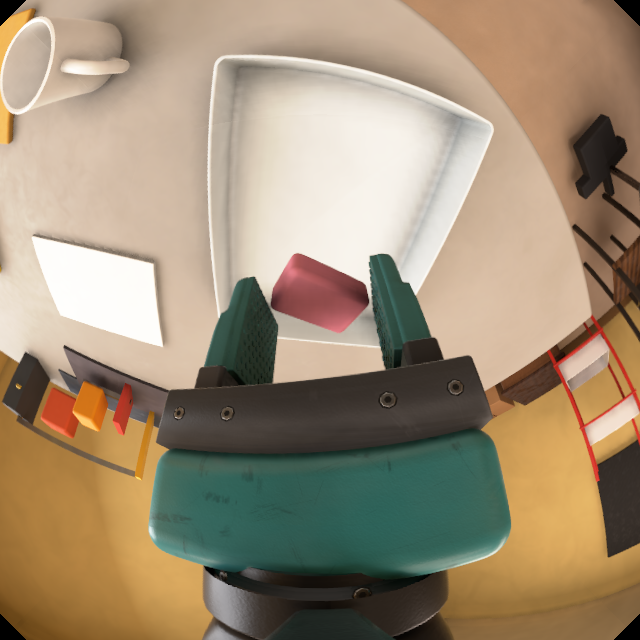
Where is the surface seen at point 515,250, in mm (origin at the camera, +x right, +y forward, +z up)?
(256, 268, 91)

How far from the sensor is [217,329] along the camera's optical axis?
3.92 inches

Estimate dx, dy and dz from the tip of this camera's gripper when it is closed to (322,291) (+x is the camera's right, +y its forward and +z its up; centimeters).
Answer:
(0.2, -0.8, 0.1)

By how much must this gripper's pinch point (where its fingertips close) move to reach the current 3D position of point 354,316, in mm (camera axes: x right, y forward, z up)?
(19, 5, -11)

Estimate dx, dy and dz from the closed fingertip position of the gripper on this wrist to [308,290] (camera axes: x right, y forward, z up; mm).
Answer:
(-5, -9, 1)

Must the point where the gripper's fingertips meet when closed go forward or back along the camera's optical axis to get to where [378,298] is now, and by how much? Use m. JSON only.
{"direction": "back", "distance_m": 0.030}

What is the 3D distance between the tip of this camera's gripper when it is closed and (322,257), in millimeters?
159

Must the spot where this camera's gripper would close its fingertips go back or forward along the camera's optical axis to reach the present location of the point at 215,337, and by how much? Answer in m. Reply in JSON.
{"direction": "back", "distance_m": 0.034}

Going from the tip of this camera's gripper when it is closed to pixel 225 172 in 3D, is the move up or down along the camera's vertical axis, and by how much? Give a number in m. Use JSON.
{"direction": "up", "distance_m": 0.115}

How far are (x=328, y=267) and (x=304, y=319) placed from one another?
30mm

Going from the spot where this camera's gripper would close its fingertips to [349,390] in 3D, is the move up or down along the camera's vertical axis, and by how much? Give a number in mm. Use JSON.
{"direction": "down", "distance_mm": 31}

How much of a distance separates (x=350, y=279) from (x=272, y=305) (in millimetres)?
42

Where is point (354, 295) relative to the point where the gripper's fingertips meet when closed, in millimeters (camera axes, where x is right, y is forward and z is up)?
(18, -4, -1)

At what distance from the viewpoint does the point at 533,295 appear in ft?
1.071

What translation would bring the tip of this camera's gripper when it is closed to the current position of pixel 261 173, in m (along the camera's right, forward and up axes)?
(-0.052, 0.076, 0.120)

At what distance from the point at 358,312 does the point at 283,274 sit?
0.043m

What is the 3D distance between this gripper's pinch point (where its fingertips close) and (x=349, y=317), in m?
0.021

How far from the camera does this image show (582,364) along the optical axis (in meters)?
1.035

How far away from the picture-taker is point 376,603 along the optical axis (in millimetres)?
26

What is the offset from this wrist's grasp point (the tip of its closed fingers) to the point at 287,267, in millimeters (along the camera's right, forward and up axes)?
(-15, -8, 12)
